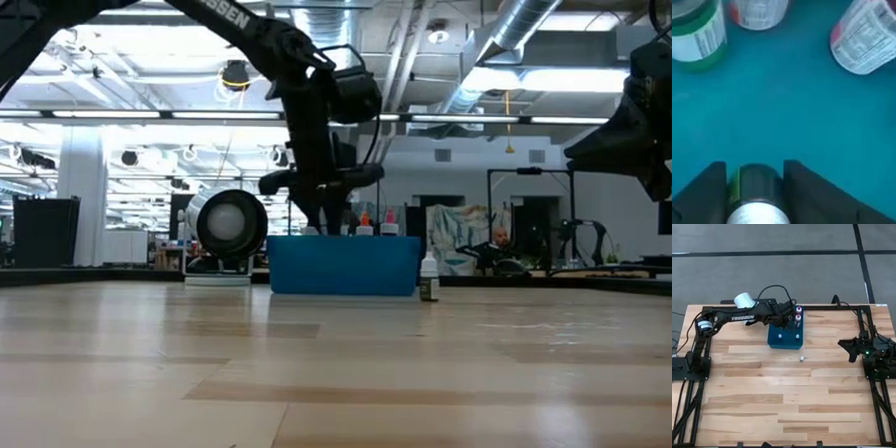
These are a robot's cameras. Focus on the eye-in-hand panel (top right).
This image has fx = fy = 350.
Prompt: In this picture, how far from the camera is point column 684, row 84?
Response: about 186 mm

Prompt: Can you tell how far the small bottle near column 758, row 216 is from the camera?
Response: about 79 mm

Prompt: depth from camera for point column 852, row 63
Response: about 185 mm

Prompt: Checking: how far is point column 772, row 64 from the small bottle near column 758, row 216?
Response: about 125 mm

